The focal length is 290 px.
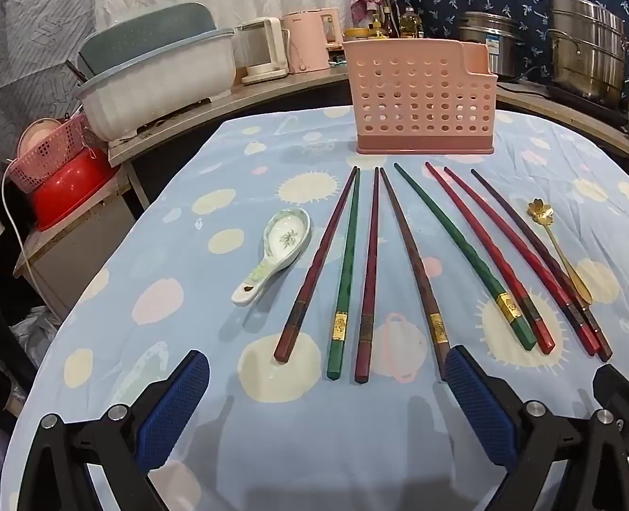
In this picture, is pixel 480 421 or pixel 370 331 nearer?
pixel 480 421

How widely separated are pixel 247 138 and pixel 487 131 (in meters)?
0.365

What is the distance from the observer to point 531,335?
125 millimetres

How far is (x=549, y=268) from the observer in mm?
160

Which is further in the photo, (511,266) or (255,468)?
(511,266)

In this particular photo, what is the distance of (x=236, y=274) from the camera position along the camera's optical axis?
208 millimetres

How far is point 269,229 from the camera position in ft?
0.771

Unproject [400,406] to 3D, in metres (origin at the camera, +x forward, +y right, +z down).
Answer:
(0.119, 0.040, 0.071)

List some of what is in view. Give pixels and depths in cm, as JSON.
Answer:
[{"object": "pink holder", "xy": [422, 101], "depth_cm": 28.3}, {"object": "ceramic spoon", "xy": [272, 254], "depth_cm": 21.4}]

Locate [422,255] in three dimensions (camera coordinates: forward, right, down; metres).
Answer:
(0.193, 0.076, -0.001)

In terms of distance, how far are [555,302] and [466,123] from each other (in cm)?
24.4

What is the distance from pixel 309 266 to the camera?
0.668ft

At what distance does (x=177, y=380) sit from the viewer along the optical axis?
0.280 feet

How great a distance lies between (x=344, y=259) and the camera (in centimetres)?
20.1

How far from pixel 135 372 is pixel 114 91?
1.949 feet

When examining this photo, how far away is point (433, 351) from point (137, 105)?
68.6cm

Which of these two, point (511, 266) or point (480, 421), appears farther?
point (511, 266)

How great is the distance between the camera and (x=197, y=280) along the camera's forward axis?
20.8 centimetres
